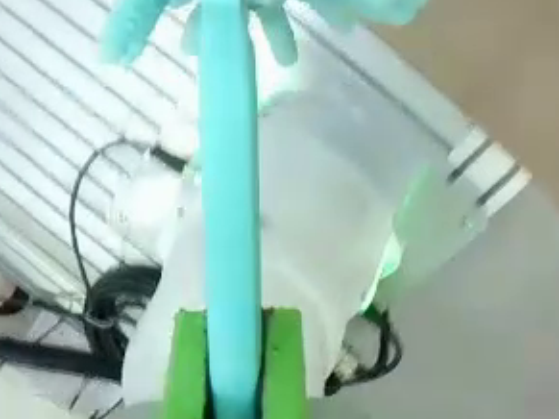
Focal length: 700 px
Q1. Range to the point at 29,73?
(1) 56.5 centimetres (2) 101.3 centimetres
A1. 1

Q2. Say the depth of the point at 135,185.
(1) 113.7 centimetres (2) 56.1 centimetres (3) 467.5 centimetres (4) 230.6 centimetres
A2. 2

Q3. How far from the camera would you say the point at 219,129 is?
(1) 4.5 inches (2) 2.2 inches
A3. 1

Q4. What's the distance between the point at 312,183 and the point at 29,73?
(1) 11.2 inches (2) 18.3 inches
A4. 1

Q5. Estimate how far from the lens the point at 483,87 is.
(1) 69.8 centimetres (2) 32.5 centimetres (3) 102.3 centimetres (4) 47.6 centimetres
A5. 2

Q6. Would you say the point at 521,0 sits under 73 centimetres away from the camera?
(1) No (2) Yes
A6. 2

